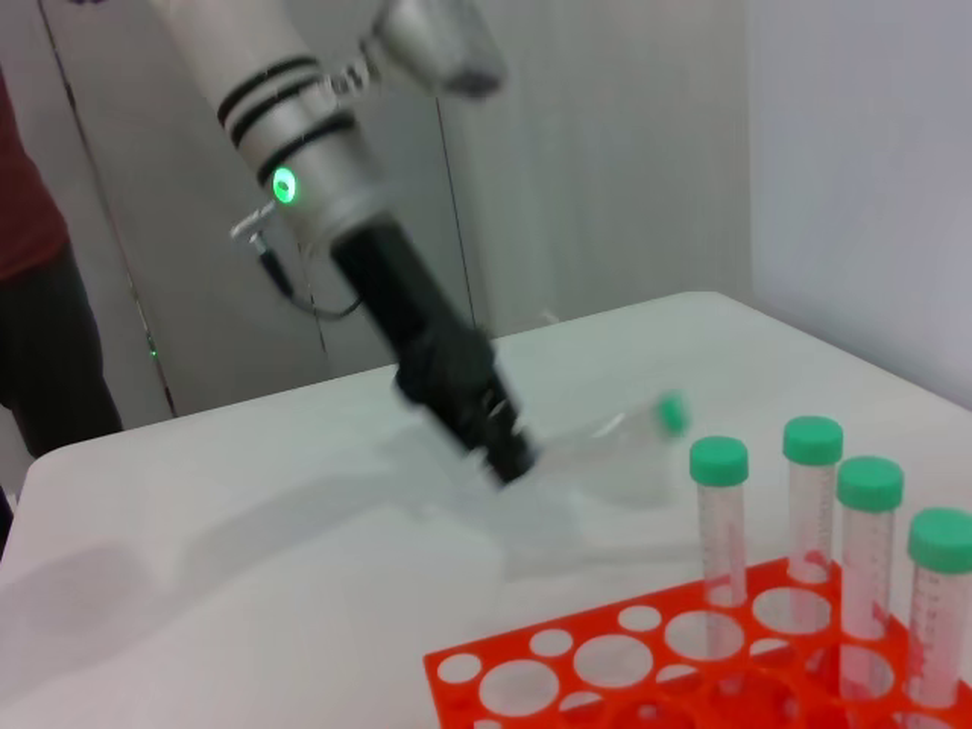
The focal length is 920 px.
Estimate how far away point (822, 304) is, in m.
0.812
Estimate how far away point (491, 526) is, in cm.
57.8
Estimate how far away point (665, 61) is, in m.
0.954
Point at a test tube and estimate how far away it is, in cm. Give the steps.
Pixel: (811, 439)
Opposite edges: (814, 416), (814, 582)
Apparent size = 582 - 416 = 166 px
Physical size ≈ 7.4 cm
Depth = focal length × physical size / apparent size = 920 × 7.4 / 166 = 41.0 cm
